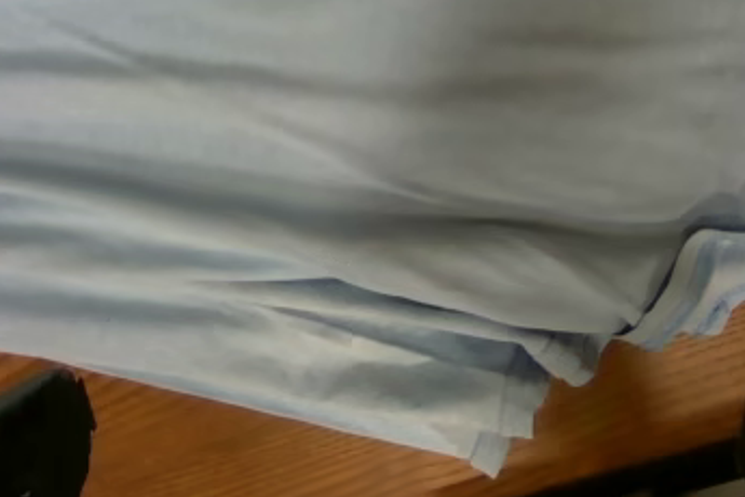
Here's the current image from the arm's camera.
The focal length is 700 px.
Q: In gripper-forward terms, how far away is the fabric near (271, 117) from the tips?
A: Around 21.3 centimeters
Q: How far to the side of the end effector does the fabric near (271, 117) lie?
A: 6.4 centimeters to the left
